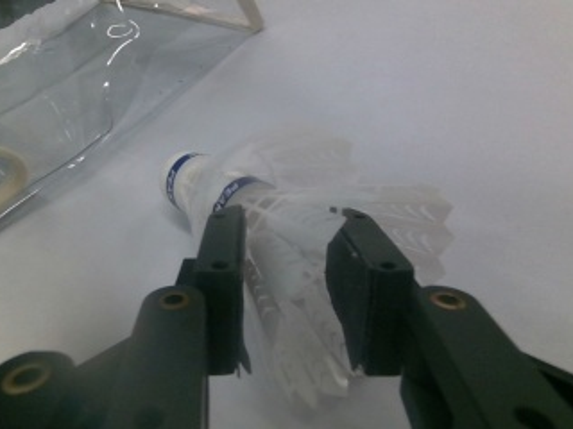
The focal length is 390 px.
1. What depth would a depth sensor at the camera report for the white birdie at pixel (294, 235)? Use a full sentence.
As far as I can tell, the white birdie at pixel (294, 235) is 116 mm from the camera.
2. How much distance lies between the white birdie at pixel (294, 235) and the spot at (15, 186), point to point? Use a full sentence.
The white birdie at pixel (294, 235) and the spot at (15, 186) sit about 159 mm from each other.
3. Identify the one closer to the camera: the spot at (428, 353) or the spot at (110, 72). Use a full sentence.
Between the spot at (428, 353) and the spot at (110, 72), the one that comes first in depth is the spot at (428, 353).
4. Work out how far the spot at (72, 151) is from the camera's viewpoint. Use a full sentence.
The camera sees the spot at (72, 151) at a depth of 213 mm.
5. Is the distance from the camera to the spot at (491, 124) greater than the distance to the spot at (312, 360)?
Yes.
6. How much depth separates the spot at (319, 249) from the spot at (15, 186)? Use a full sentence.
From the camera, the spot at (15, 186) is more distant than the spot at (319, 249) by 75 mm.
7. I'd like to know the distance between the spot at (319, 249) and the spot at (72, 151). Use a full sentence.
From the spot at (319, 249) to the spot at (72, 151) it is 173 mm.
